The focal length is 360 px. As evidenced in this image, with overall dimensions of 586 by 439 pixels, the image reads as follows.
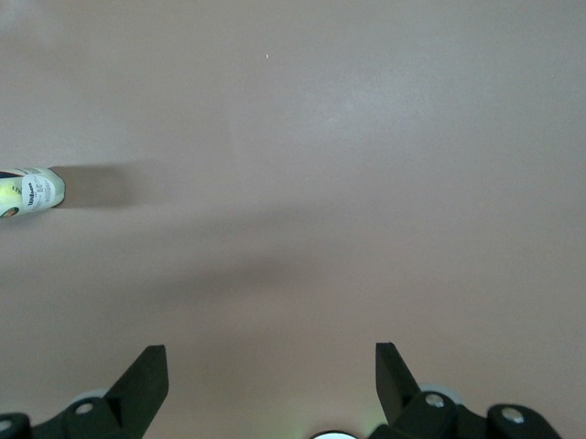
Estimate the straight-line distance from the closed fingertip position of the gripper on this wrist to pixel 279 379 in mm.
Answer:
572

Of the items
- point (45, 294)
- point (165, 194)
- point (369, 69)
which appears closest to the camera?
point (369, 69)

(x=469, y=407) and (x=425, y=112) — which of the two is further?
(x=469, y=407)

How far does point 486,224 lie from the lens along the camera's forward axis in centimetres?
60.5

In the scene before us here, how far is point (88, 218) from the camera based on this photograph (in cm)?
63.6

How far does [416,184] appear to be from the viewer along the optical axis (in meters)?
0.60

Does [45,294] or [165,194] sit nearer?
[165,194]

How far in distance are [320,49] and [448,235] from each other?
1.240 feet

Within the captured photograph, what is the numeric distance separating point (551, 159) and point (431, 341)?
374mm

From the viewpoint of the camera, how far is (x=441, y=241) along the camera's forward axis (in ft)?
2.02

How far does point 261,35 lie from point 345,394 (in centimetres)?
66.2

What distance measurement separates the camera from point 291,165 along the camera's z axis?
1.975 ft

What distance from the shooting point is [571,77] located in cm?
55.5

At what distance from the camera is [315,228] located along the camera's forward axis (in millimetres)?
620

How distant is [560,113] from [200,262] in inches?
25.79

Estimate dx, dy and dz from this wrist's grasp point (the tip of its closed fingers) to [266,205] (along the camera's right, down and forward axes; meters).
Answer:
(-0.038, -0.087, 0.453)

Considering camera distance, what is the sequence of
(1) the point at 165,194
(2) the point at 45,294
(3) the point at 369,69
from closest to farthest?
(3) the point at 369,69
(1) the point at 165,194
(2) the point at 45,294

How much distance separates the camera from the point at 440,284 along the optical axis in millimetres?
629

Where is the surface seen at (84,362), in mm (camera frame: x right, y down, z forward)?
(-415, 280, 693)

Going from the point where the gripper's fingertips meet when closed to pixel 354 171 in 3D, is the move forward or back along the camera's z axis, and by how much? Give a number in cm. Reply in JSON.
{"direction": "forward", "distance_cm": 43.5}

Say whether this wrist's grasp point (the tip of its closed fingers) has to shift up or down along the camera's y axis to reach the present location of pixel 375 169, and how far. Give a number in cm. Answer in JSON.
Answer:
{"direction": "up", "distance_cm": 14.6}

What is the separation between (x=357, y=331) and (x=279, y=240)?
224mm

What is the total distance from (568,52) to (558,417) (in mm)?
651

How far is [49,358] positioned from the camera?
695 millimetres

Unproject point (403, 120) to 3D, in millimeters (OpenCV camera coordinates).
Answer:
(177, -165, 579)

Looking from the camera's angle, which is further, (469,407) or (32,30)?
(469,407)

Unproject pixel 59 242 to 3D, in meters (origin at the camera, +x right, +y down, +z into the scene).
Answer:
(-0.435, 0.040, 0.647)
